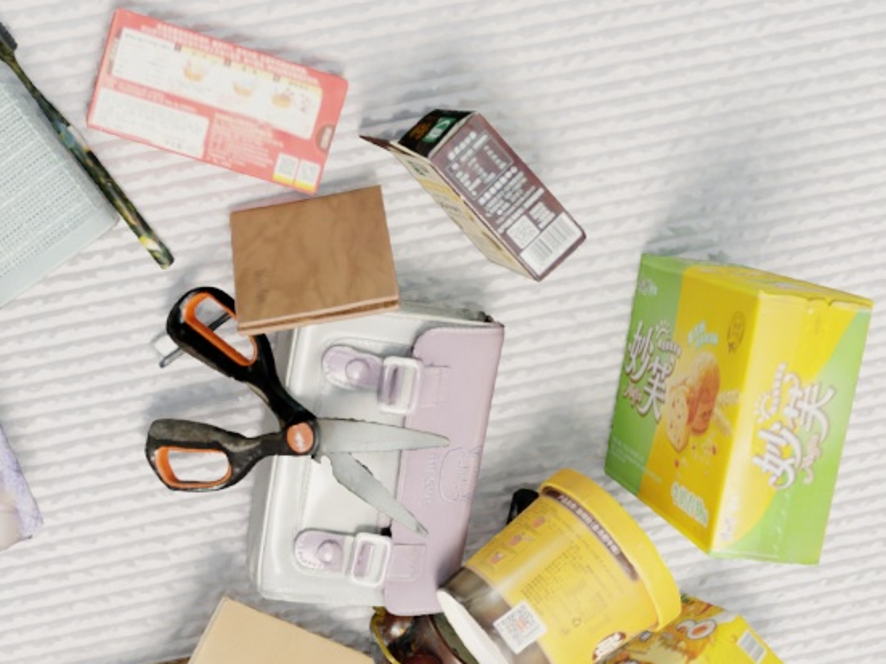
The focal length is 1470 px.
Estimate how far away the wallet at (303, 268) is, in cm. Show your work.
Edges: (233, 273), (391, 245)
Physical size: about 10.0 cm
Apparent size = sqrt((391 - 233)^2 + (273 - 245)^2) = 160 px
Distance from the camera = focal length * physical size / apparent size = 1470 * 10.0 / 160 = 91.9 cm
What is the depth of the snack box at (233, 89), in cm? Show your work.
Edges: (99, 65), (333, 138)
Physical size: about 15.4 cm
Apparent size = sqrt((333 - 99)^2 + (138 - 65)^2) = 245 px
Distance from the camera = focal length * physical size / apparent size = 1470 * 15.4 / 245 = 92.4 cm
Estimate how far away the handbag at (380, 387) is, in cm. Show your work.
Edges: (398, 307), (398, 615)
Physical size: about 20.1 cm
Apparent size = 615 - 307 = 308 px
Distance from the camera = focal length * physical size / apparent size = 1470 * 20.1 / 308 = 95.9 cm
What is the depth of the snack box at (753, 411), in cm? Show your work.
Edges: (760, 270), (703, 552)
Physical size: about 17.8 cm
Apparent size = sqrt((760 - 703)^2 + (552 - 270)^2) = 288 px
Distance from the camera = focal length * physical size / apparent size = 1470 * 17.8 / 288 = 90.9 cm
